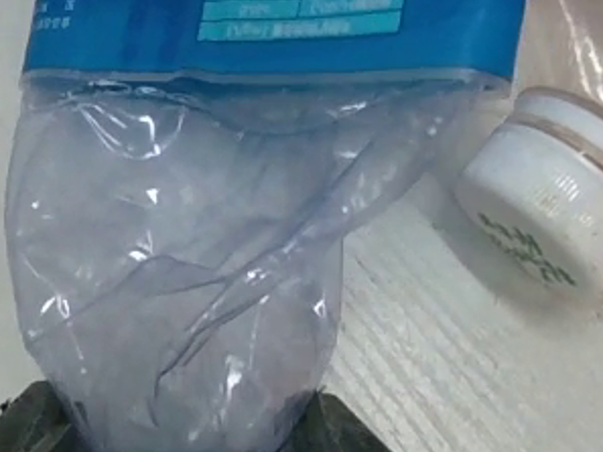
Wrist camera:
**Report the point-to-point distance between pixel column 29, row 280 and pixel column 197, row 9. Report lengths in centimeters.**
5.1

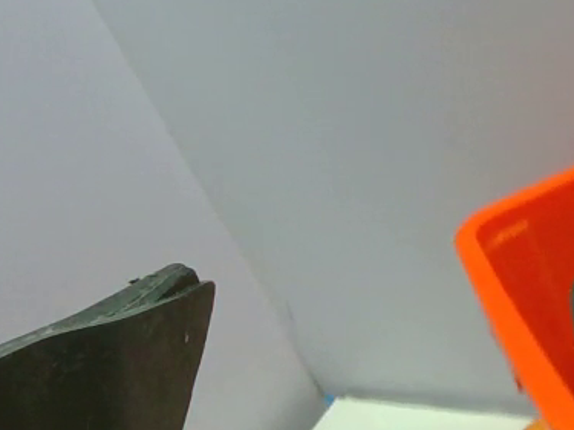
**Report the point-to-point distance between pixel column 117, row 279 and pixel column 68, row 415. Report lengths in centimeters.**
84.5

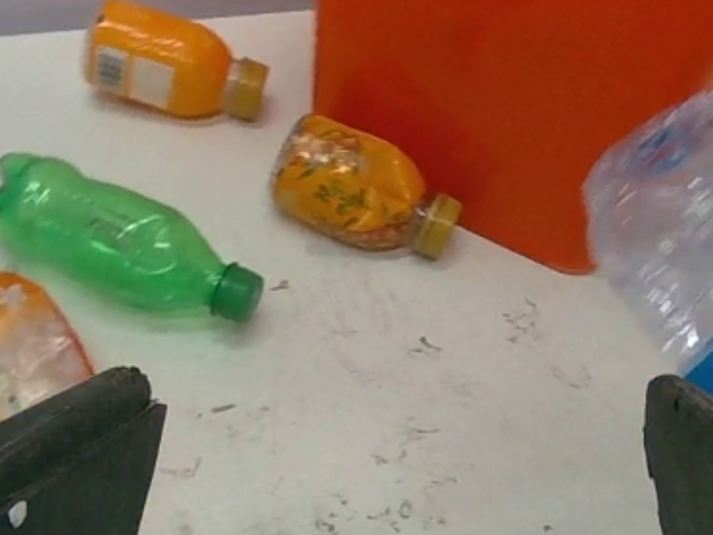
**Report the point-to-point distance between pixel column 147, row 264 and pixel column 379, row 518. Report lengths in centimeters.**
18.1

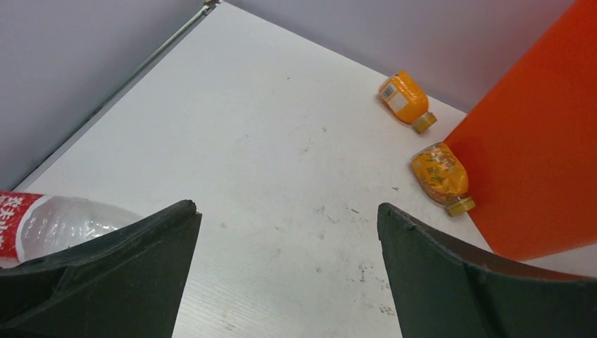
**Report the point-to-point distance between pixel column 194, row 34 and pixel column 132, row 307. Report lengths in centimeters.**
58.6

